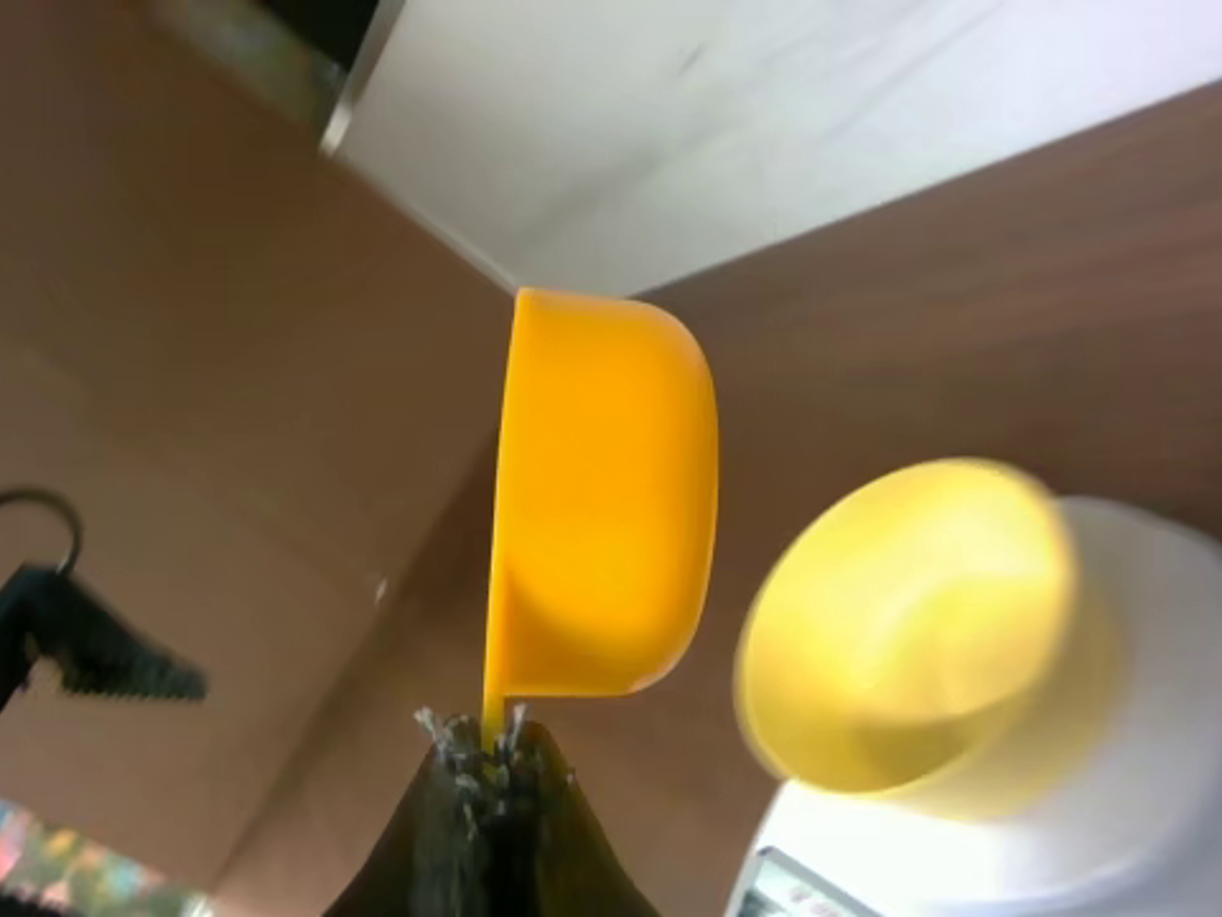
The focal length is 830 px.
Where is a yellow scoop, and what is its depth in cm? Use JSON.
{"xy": [607, 444], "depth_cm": 9.6}
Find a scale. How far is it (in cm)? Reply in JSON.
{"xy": [1167, 836], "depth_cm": 21.2}
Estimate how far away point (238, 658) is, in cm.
95.4
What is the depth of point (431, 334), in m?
1.04
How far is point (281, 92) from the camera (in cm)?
99.7
